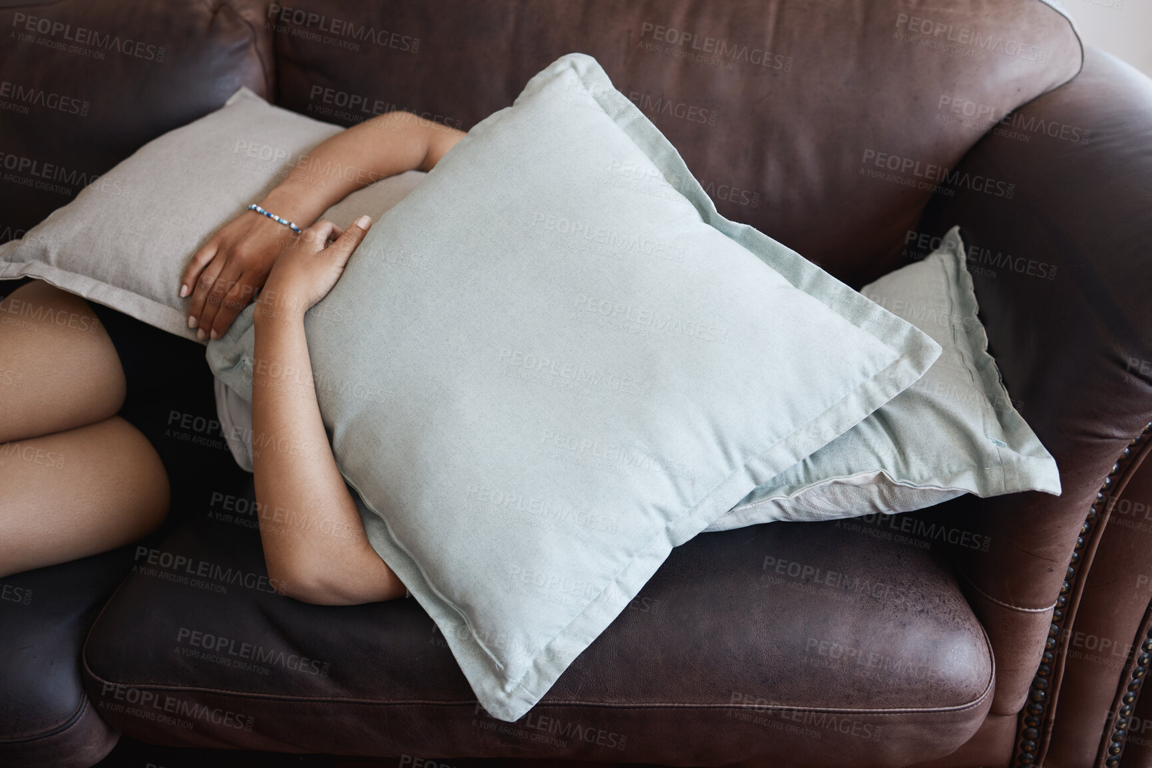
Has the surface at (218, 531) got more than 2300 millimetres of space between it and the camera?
nope
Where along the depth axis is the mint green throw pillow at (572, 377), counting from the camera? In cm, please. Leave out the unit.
85.5
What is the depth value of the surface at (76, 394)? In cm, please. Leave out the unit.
108.3
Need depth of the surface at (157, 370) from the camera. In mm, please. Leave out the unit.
1162
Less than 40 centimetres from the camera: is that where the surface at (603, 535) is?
nope
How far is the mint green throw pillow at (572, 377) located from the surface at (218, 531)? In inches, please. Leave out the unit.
18.0
